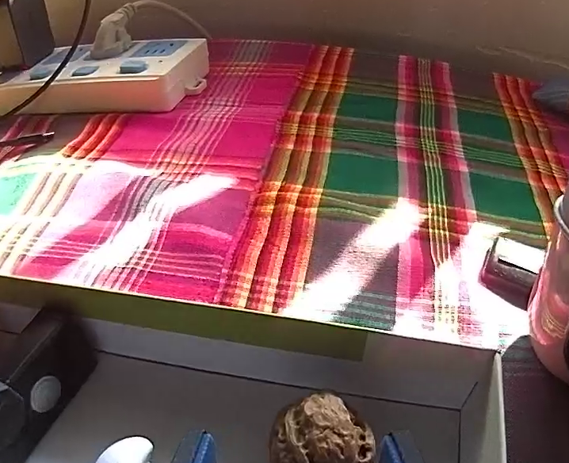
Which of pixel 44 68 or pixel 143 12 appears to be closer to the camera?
pixel 44 68

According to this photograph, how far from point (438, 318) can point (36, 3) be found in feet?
1.208

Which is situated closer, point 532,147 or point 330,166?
point 330,166

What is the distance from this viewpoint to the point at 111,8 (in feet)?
1.453

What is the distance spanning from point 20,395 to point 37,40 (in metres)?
0.318

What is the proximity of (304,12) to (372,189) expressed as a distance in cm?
25.0

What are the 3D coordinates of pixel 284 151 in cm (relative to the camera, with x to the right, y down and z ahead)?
(0.0, -4.4, 26.6)

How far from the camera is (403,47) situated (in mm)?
408

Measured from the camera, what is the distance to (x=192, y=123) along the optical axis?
0.294 meters

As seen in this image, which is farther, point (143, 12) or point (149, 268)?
point (143, 12)

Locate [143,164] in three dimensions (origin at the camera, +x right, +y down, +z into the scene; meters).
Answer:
(-0.077, -0.039, 0.261)

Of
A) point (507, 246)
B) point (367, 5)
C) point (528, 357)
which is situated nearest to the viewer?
point (528, 357)

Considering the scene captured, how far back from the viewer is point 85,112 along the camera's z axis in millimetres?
316

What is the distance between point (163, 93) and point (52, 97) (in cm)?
9.0

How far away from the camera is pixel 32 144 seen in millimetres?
288

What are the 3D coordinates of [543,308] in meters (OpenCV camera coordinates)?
(0.087, 0.023, 0.146)

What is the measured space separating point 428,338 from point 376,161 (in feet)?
0.492

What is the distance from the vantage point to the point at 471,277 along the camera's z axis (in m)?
0.193

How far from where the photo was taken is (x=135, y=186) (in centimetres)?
23.6

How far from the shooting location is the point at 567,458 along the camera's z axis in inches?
5.14

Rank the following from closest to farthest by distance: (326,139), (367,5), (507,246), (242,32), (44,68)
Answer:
1. (507,246)
2. (326,139)
3. (44,68)
4. (367,5)
5. (242,32)

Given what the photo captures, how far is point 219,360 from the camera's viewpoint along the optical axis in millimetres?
151
